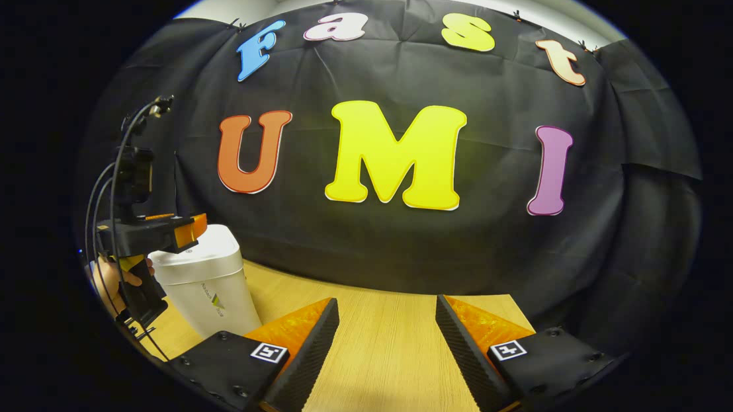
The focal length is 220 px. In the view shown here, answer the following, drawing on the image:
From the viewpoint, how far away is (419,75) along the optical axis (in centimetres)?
46.0

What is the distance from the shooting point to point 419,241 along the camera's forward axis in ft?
1.887

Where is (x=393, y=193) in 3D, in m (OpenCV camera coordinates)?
(0.072, -0.037, 0.550)

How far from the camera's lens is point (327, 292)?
2.152ft

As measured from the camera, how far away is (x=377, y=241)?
597mm

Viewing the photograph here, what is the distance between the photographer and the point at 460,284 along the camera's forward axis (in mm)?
597

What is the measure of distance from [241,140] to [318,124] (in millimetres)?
291

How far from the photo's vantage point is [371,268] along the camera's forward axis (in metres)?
0.628

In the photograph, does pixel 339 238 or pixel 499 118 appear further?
pixel 339 238

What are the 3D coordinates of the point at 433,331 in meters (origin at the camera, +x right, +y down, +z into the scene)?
(0.177, 0.400, 0.471)

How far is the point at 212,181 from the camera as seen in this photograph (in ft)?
2.143

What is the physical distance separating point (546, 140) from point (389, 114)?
1.518ft

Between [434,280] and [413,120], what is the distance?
1.768ft

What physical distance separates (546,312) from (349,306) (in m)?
0.844

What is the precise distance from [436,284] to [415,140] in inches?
19.61

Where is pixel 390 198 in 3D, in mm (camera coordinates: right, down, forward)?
(64, -22, 556)

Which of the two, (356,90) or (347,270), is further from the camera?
(347,270)

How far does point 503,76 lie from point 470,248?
604 millimetres

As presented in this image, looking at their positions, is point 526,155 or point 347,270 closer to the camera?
point 526,155

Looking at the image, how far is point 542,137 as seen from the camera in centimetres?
41.5

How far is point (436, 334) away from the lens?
18.05 inches
